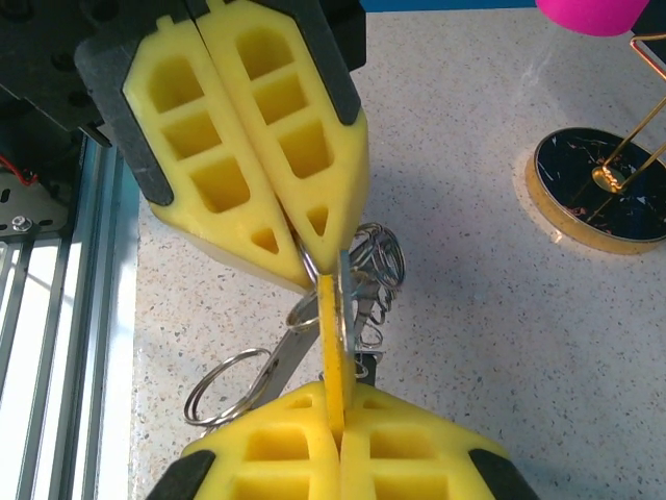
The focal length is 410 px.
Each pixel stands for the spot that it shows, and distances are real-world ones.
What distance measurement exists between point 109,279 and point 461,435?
1.112 feet

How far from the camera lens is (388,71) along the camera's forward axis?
0.512 m

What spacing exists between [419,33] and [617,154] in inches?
11.93

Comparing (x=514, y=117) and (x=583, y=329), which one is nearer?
(x=583, y=329)

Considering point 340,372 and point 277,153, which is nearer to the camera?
point 340,372

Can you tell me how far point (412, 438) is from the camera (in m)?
0.071

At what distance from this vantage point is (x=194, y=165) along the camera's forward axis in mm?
87

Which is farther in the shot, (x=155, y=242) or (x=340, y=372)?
(x=155, y=242)

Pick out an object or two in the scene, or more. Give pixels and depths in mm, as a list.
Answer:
- yellow-orange key (333, 333): 68 mm

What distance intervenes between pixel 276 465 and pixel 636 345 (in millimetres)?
384

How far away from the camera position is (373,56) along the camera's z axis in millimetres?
526

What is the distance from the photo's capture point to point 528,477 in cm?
27.8

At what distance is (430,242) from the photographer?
376 mm

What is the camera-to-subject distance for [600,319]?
13.70 inches

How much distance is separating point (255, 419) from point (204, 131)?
2.41 inches

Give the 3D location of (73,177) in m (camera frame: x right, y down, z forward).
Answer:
(-0.241, -0.071, 0.373)

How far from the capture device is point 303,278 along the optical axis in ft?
0.292

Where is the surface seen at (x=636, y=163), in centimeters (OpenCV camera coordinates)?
(31.9, -9.6, 42.6)
